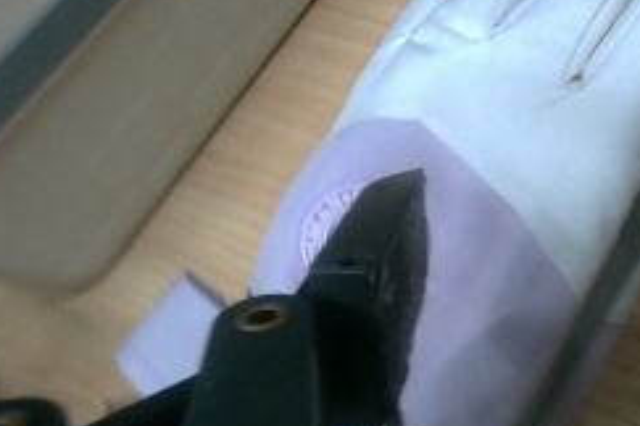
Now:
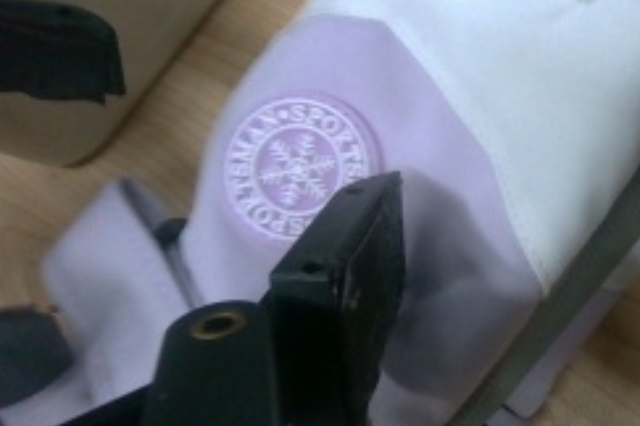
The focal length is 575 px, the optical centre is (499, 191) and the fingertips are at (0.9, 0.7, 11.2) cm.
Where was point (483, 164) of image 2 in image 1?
[513, 217]
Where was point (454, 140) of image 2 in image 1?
[486, 203]
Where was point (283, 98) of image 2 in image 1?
[345, 185]
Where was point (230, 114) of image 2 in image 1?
[297, 201]
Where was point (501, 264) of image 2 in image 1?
[540, 287]
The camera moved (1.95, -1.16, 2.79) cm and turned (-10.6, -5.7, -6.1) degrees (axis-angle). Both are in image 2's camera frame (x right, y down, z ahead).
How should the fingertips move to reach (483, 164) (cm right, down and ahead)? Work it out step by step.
Same point in image 1: (513, 217)
Lens distortion: small
With the camera's turn undone = (513, 217) rotated by (10.6, 5.7, 6.1) degrees = (574, 114)
Parallax in x = 574 - 483 = 91 px
Pixels from centre = 574 - 499 = 75 px
Depth = (focal length · move right - pixels from centre · move ahead) / parallax = (575 · 1.95 - 75 · 2.79) / 91 = (1121.25 - 209.25) / 91 = 912 / 91 = 10.0 cm
Right of the camera = (x - centre x) · depth / focal length = (483 - 499) · 10.0 / 575 = -0.3 cm
Down from the camera = (y - centre y) · depth / focal length = (164 - 191) · 10.0 / 575 = -0.5 cm
From the fingertips = (right, down, depth) - fingertips = (-0.3, -0.5, 10.0) - (0.9, 0.7, 11.2) = (-1.2, -1.2, -1.2) cm
Would closing now pinch that exact spot? maybe
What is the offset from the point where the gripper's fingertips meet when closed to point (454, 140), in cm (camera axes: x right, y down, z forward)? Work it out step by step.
Same point in image 1: (486, 203)
Lens distortion: small
With the camera's turn undone = (486, 203) rotated by (10.6, 5.7, 6.1) degrees = (548, 97)
Parallax in x = 548 - 454 = 94 px
Pixels from centre = 548 - 499 = 49 px
Depth = (focal length · move right - pixels from centre · move ahead) / parallax = (575 · 1.95 - 49 · 2.79) / 94 = (1121.25 - 136.71) / 94 = 984.54 / 94 = 10.5 cm
Right of the camera = (x - centre x) · depth / focal length = (454 - 499) · 10.5 / 575 = -0.8 cm
Down from the camera = (y - centre y) · depth / focal length = (140 - 191) · 10.5 / 575 = -0.9 cm
From the fingertips = (right, down, depth) - fingertips = (-0.8, -0.9, 10.5) - (0.9, 0.7, 11.2) = (-1.7, -1.6, -0.7) cm
Would closing now pinch that exact spot? maybe
